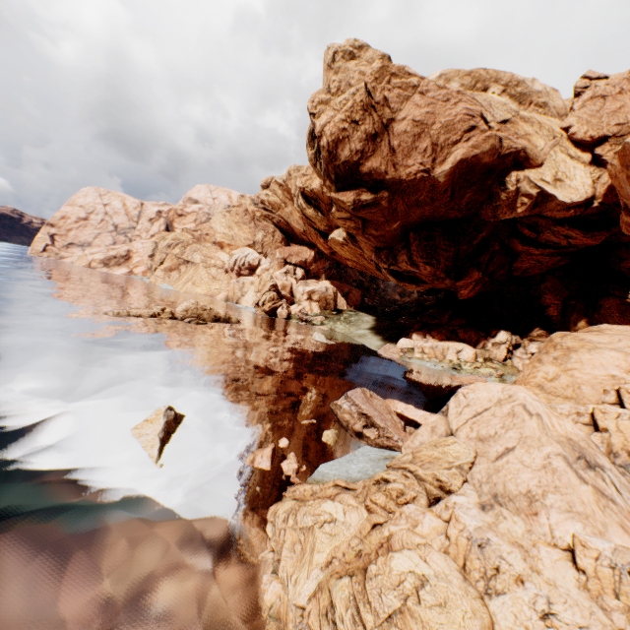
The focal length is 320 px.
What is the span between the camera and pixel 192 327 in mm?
37875

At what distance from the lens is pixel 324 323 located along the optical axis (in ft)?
206

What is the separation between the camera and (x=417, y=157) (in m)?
32.3

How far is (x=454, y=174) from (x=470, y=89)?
18828 mm

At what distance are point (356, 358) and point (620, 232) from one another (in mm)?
34938

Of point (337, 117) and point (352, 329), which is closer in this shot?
point (337, 117)

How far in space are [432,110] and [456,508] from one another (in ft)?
118

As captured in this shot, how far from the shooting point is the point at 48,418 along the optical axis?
1352 cm

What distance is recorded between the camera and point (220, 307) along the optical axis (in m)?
61.2

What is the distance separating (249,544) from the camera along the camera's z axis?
9.23 metres

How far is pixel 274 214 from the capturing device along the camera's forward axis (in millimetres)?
78438

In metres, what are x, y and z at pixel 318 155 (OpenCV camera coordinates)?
(0.45, -20.77, 40.91)

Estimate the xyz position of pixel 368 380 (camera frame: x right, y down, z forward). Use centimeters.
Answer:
(507, 619, 2978)

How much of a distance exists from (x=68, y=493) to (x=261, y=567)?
6446mm

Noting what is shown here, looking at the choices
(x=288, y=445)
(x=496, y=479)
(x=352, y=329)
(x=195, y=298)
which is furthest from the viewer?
(x=195, y=298)

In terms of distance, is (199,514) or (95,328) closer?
(199,514)

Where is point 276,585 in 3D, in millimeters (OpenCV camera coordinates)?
(-978, 6795, 7922)

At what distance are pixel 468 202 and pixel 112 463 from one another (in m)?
39.0

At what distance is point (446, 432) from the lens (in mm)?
9445

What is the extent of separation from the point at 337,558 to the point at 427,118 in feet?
121

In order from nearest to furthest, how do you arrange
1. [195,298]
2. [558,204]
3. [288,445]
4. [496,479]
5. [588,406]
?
[496,479], [588,406], [288,445], [558,204], [195,298]

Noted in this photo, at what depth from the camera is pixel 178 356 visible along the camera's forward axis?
83.9 ft
